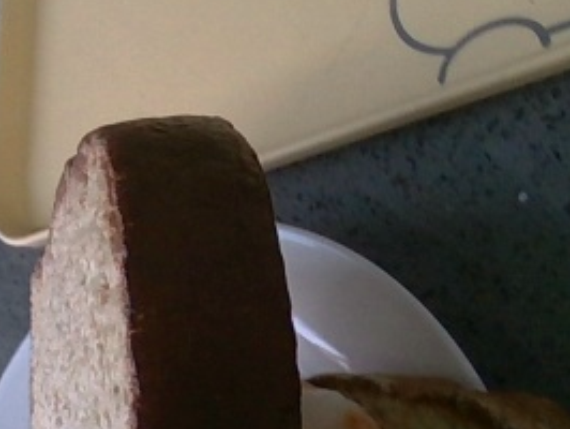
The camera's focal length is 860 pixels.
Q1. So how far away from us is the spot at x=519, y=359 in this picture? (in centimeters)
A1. Approx. 20.5 centimeters.

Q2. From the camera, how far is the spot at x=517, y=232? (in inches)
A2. Approx. 8.5 inches.

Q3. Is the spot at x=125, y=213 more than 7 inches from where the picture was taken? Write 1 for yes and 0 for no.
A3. 0

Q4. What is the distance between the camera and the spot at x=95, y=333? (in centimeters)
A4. Approx. 10.3 centimeters.

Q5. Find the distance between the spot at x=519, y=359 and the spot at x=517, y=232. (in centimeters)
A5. Approx. 3.1 centimeters.

